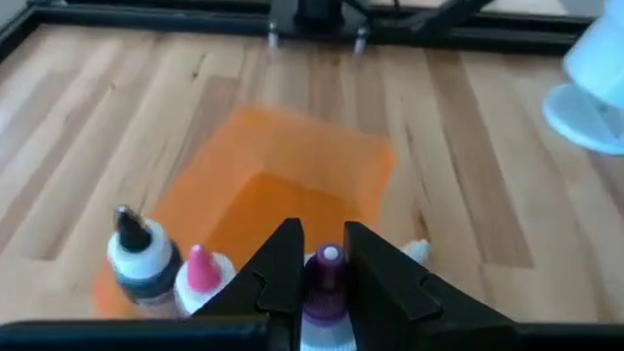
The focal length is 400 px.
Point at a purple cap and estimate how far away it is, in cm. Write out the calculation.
Position in the image: (326, 267)
Endpoints: (324, 245), (324, 324)
Size in the image = 324 - 245 = 79 px
Actual size ≈ 2.0 cm
Depth = focal length * actual size / size in the image = 400 * 2.0 / 79 = 10.1 cm
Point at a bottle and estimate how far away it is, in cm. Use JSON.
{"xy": [143, 255], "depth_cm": 18.8}
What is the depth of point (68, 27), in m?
0.512
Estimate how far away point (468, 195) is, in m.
0.345
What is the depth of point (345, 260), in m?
0.096
